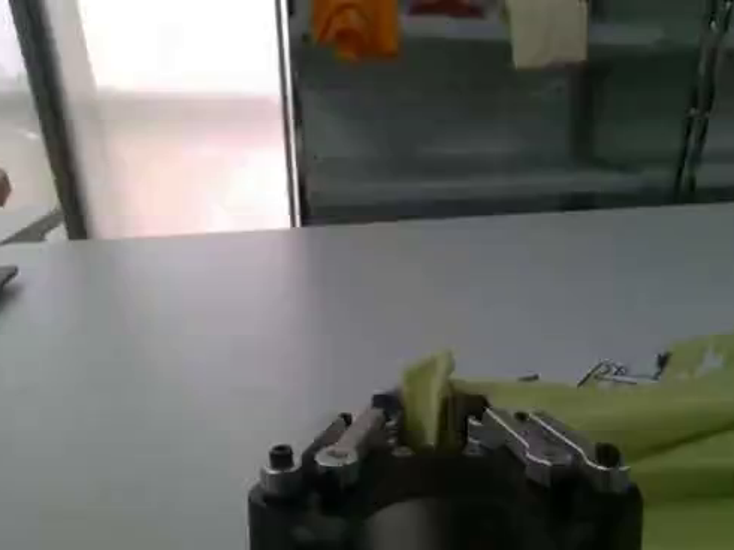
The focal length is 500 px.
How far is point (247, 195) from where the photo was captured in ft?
5.461

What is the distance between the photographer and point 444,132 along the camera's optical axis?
150.6cm

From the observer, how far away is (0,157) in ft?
5.131

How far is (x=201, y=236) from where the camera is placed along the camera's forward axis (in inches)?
22.74

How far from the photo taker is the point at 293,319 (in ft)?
1.234

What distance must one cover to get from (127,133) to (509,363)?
159.5 centimetres

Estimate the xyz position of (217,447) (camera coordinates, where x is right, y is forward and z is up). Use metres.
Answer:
(-0.072, 0.242, -0.084)

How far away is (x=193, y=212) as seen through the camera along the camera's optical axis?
1677 mm

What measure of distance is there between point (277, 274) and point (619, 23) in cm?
142.1

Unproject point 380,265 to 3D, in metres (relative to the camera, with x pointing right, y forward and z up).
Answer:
(0.014, 0.483, 0.009)

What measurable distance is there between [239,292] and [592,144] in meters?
1.458

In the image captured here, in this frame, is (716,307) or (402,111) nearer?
(716,307)

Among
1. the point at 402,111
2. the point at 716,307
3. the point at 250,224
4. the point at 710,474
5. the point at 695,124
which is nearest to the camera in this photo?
the point at 710,474

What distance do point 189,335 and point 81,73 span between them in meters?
1.499

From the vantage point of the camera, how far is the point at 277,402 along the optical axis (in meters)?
0.276

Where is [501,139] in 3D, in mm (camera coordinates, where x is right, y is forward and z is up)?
(428, 1545, 429)

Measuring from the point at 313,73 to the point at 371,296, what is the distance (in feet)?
3.753

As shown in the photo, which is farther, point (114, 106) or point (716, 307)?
point (114, 106)

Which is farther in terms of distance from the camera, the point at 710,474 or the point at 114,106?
the point at 114,106

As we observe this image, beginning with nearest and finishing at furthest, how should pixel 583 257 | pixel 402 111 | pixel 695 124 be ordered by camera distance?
pixel 583 257 < pixel 695 124 < pixel 402 111

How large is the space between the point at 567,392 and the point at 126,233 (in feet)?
5.540

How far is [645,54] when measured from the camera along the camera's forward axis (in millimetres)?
1461

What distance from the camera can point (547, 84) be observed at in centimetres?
151.0
